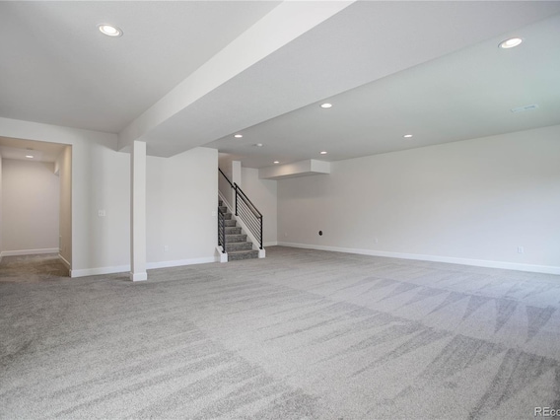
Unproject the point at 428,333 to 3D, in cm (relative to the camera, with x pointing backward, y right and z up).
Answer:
(-287, 143, -119)

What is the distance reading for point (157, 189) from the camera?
6.57 meters

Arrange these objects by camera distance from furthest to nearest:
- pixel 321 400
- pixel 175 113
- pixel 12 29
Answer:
pixel 175 113
pixel 12 29
pixel 321 400

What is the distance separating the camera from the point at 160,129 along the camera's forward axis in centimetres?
459

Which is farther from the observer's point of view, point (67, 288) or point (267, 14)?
point (67, 288)

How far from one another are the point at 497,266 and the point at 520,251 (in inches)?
19.8

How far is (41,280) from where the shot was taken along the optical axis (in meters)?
5.35

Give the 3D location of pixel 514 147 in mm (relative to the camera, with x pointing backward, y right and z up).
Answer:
(-5999, 4740, 1268)

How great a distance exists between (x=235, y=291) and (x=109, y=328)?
1.78 meters

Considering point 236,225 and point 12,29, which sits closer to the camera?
point 12,29

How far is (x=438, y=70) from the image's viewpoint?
3.35 metres

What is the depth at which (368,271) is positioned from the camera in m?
5.94

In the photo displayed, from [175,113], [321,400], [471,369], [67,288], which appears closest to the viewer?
[321,400]

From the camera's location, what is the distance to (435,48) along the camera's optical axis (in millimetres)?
2300

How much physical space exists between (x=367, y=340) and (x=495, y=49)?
308 centimetres

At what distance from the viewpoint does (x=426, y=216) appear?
733 centimetres

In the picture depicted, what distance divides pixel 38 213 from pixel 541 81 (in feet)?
38.9

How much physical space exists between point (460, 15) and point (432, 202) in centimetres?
598

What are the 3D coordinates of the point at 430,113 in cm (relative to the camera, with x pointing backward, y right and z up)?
(-485, 246, 157)

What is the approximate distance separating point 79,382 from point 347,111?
455cm

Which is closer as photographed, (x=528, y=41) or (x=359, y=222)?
(x=528, y=41)

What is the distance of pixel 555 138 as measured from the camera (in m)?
5.53

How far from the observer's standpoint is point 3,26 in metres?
2.61
